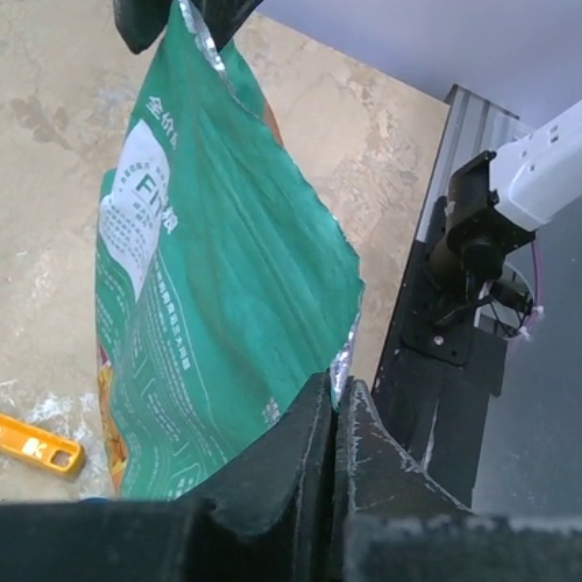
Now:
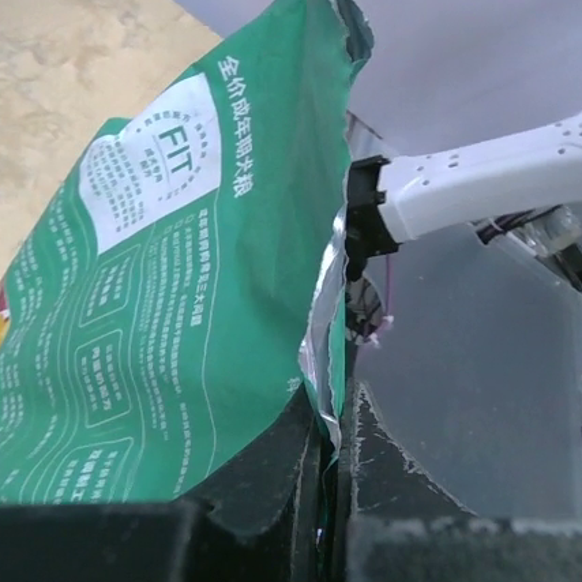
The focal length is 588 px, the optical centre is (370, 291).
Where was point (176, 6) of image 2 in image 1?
[300, 35]
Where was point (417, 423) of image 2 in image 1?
[579, 415]
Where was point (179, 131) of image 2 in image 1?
moved
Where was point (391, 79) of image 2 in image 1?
[519, 57]
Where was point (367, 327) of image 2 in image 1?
[515, 321]
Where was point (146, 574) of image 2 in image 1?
on the gripper
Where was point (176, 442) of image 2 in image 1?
hidden
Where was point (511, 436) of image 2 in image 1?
out of view
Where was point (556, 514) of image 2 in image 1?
out of view
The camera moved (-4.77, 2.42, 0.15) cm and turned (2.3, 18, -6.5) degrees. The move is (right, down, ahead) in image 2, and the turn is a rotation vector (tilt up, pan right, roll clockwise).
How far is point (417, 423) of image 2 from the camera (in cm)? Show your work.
Same point in image 1: (579, 415)
Lens distortion: small
With the camera's turn undone = (579, 415) rotated by (-2.3, -18, 6.5) degrees = (372, 444)
Parallax in x = 372 - 417 = -45 px
Pixels from centre = 372 - 370 = 2 px
Depth = (focal length * move right - pixels from centre * move ahead) / parallax = (588 * (-4.77) - 2 * 0.15) / (-45) = (-2804.76 - 0.3) / (-45) = -2805.06 / (-45) = 62.3 cm
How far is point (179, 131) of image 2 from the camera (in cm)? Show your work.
Same point in image 1: it moved, so can't triangulate
Estimated depth ~ 20.7 cm
